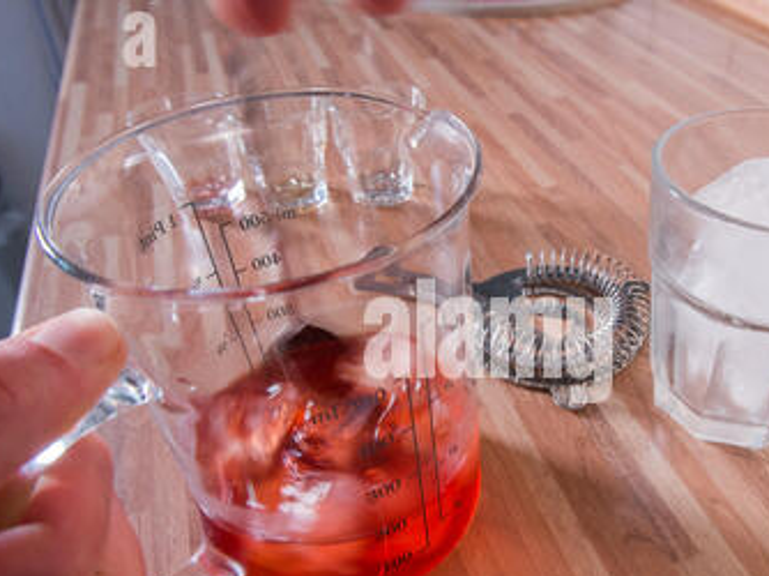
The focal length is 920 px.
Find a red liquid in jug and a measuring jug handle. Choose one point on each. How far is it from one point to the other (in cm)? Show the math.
Red liquid in jug: at (337, 473), depth: about 25.3 cm
Measuring jug handle: at (203, 558), depth: about 24.6 cm
Difference across the image: about 4.1 cm
Depth difference = 25.3 - 24.6 = 0.7 cm
Total distance = sqrt(difference across the image^2 + depth difference^2) = sqrt(4.1^2 + 0.7^2) = 4.2 cm
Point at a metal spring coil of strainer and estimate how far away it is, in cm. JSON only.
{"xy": [560, 289], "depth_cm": 36.4}
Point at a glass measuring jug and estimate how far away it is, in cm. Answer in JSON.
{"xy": [282, 335], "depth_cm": 27.5}
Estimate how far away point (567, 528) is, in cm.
28.0
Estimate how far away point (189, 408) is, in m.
0.252
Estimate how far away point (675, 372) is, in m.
0.315
